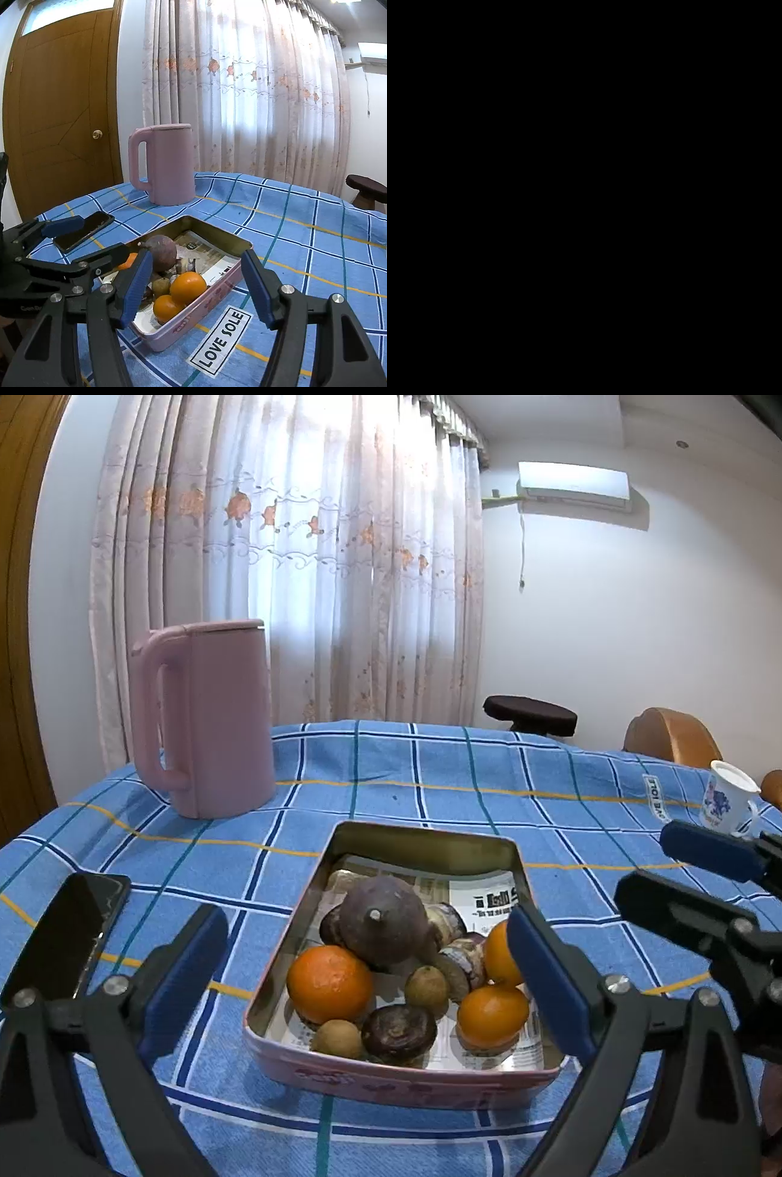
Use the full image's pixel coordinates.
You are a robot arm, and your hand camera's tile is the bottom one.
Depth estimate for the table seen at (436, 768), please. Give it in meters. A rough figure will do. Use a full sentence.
The camera sees the table seen at (436, 768) at a depth of 0.49 meters.
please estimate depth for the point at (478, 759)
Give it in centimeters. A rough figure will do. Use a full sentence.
In this image, the depth of the point at (478, 759) is roughly 50 centimeters.
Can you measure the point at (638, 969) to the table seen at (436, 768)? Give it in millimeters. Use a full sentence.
The direct distance between the point at (638, 969) and the table seen at (436, 768) works out to 348 millimeters.
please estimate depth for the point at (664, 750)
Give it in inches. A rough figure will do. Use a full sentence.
From the viewpoint of this photo, the point at (664, 750) is 48 inches away.
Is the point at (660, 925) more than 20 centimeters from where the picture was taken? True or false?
false
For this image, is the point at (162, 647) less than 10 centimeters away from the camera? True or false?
false
